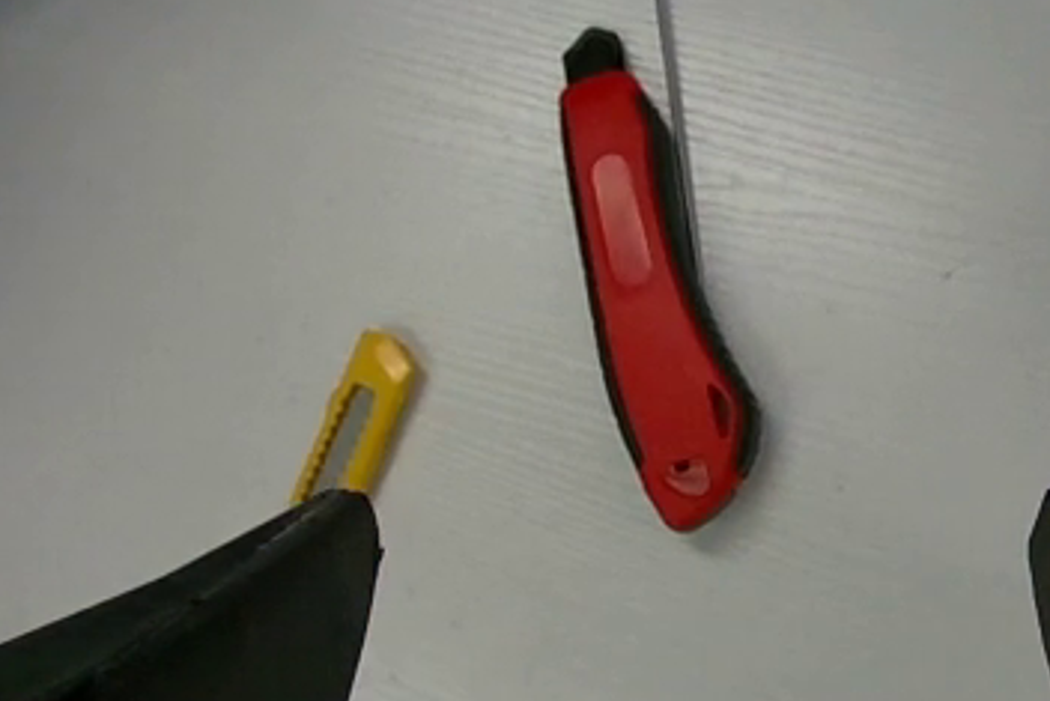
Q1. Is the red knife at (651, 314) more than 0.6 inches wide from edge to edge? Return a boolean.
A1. true

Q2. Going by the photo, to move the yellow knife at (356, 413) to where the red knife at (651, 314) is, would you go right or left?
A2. right

